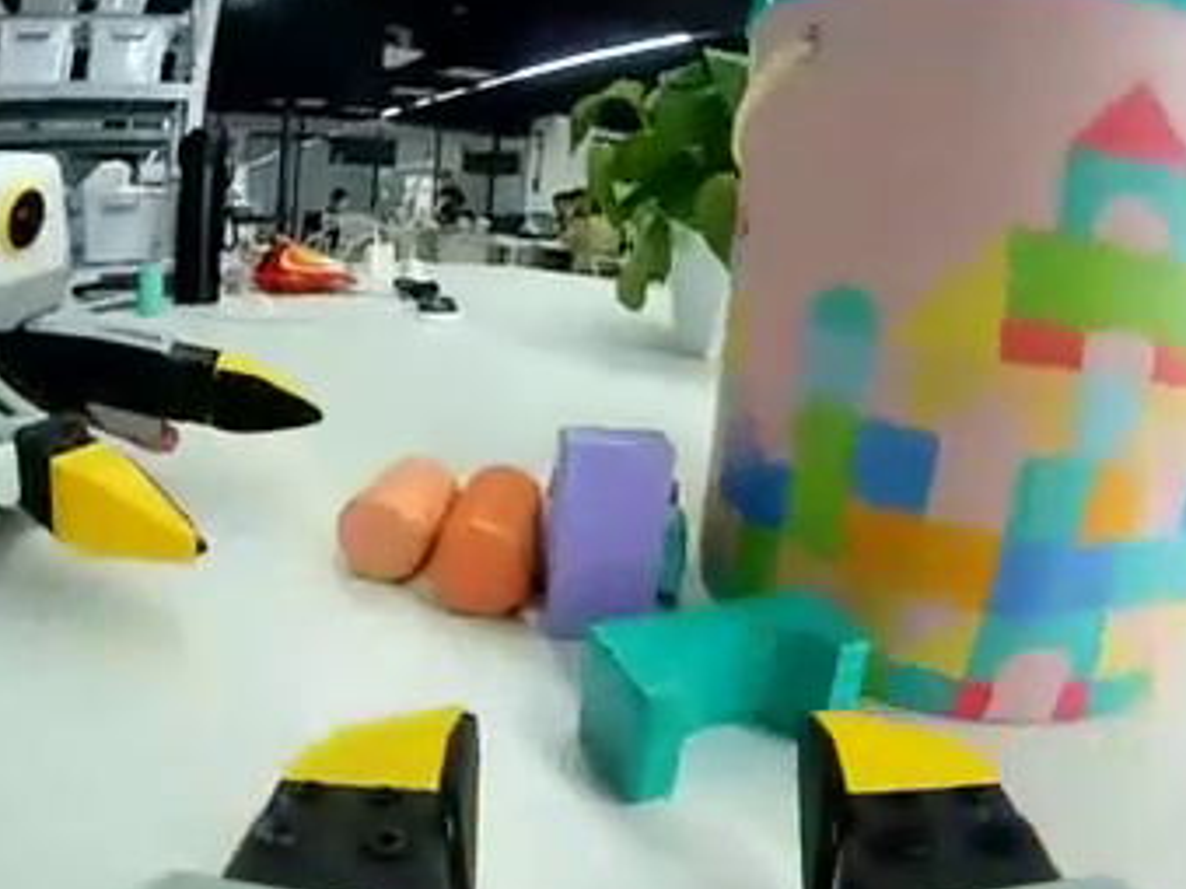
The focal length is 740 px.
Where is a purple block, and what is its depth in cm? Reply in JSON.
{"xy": [617, 526], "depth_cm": 19.4}
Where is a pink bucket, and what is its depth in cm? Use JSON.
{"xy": [1026, 341], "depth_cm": 14.7}
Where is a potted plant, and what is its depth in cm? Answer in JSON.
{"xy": [662, 166], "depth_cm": 63.1}
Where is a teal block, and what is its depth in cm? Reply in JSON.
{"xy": [711, 684], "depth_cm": 15.5}
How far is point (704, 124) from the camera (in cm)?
58.7
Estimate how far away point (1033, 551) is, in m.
0.153
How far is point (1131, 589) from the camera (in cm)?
15.1
